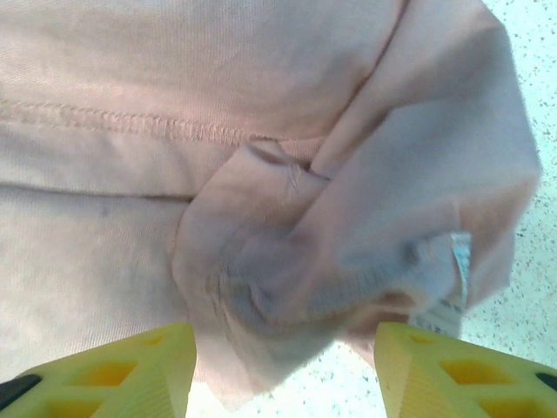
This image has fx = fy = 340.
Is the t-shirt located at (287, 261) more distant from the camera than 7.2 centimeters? yes
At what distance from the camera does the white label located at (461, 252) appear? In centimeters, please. 10.7
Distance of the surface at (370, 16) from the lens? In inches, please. 4.3
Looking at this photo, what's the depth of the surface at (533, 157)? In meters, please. 0.111
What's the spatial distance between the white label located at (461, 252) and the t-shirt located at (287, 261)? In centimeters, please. 5.5
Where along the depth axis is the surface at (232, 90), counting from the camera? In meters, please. 0.106
